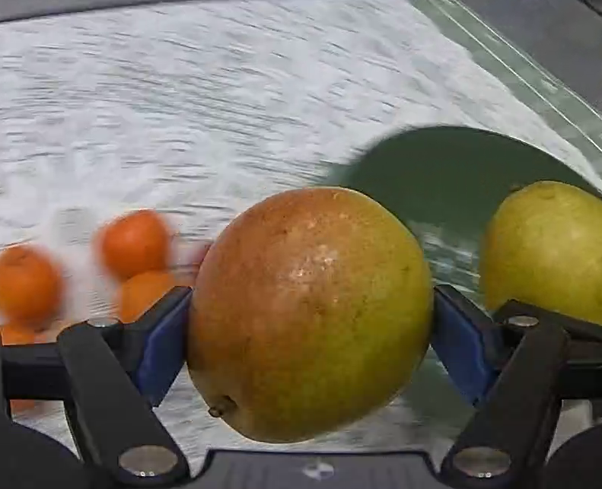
Quick one: depth of the point at x=539, y=242 (centimeters)? Roughly is fine. Reply in plain English.
=> From the lens, the point at x=539, y=242 is about 18 centimeters away.
I'm checking: the point at x=7, y=203 further than 56 centimeters from the camera? Reply YES or NO.
=> NO
If you stretched a string from the point at x=7, y=203 straight to the point at x=60, y=231, how long would it be (centimeters)? Roughly is fine. Reply in plain English.
=> Going straight from the point at x=7, y=203 to the point at x=60, y=231 covers 5 centimeters.
What distance is the point at x=520, y=230 from the camera at (centimeters)? Roughly is fine. Reply in plain English.
=> From the look of it, the point at x=520, y=230 is 19 centimeters from the camera.
camera to the point at x=42, y=373 distance pls
[centimeters] Roughly is fine. Reply in plain English.
=> The distance between the lens and the point at x=42, y=373 is 9 centimeters.
How far is the point at x=576, y=65 from me, looking through this camera (centimeters)? Roughly is fine. Reply in plain English.
=> The z-distance from the camera to the point at x=576, y=65 is 163 centimeters.
Depth estimate for the point at x=568, y=282, please. [centimeters] Roughly is fine. Reply in plain English.
=> The photo places the point at x=568, y=282 at a depth of 18 centimeters.
Give the depth of the point at x=60, y=231 relative to the camera. [centimeters] Roughly is fine. Reply in plain English.
=> The camera sees the point at x=60, y=231 at a depth of 34 centimeters.
